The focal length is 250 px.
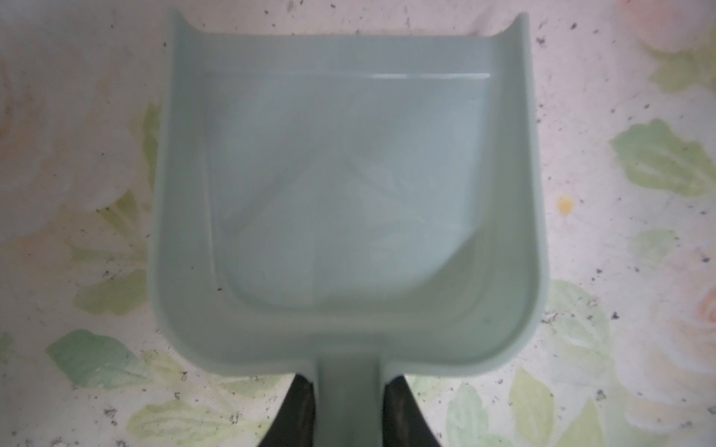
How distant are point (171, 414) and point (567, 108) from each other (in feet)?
0.789

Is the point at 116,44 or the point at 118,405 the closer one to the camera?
the point at 116,44

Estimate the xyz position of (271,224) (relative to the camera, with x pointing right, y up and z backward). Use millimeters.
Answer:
(-36, -4, -114)

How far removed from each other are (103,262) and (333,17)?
6.06 inches

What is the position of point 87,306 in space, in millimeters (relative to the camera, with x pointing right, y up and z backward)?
(-132, -43, -127)

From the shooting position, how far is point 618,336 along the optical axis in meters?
0.125

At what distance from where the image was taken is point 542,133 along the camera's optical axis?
0.113m

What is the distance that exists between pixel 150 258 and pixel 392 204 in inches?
4.45

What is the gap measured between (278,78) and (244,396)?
14.8 centimetres

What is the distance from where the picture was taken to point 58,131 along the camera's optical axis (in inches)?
4.60

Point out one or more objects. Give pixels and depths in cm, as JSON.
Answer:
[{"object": "dustpan", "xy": [349, 194], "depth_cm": 11.2}]

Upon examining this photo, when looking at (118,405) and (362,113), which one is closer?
(362,113)

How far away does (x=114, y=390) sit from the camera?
0.132 m

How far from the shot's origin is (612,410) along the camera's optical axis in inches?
5.11

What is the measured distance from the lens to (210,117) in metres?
0.113

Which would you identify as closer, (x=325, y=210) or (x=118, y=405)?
(x=325, y=210)

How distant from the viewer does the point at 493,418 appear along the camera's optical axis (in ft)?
0.430

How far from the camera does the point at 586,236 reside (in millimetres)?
119
